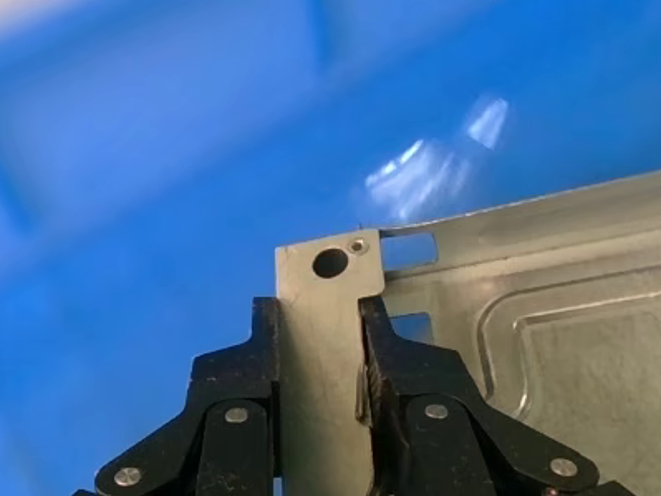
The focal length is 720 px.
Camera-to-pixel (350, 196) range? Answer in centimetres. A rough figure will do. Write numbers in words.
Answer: Twenty-five centimetres
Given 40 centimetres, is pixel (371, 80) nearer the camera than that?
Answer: Yes
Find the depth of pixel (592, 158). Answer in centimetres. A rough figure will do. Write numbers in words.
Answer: Twenty-five centimetres
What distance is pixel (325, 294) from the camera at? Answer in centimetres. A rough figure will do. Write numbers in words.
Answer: Seventeen centimetres
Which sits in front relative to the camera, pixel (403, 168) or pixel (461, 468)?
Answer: Pixel (461, 468)
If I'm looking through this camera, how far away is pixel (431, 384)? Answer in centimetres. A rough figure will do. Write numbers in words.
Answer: Thirteen centimetres
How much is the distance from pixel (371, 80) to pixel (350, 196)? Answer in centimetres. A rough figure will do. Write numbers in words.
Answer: Six centimetres
